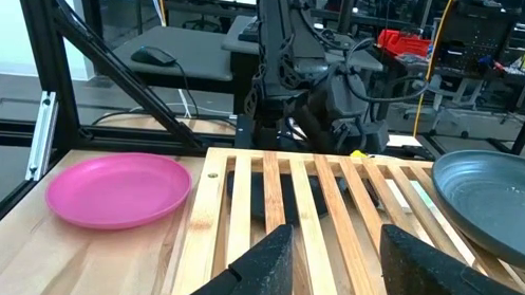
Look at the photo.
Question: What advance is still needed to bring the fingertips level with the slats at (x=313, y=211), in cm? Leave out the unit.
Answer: 16.0

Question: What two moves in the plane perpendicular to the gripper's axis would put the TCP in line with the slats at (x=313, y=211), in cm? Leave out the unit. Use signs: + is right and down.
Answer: -0.8, 7.0

